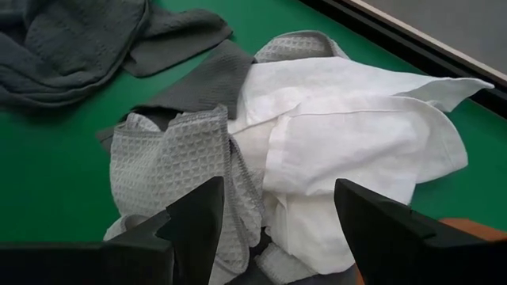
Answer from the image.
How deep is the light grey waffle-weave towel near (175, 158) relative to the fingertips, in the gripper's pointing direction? 85mm
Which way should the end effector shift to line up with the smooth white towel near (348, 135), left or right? right
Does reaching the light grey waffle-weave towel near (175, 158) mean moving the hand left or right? left
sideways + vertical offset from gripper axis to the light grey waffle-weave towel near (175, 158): left: 73mm, then down: 23mm
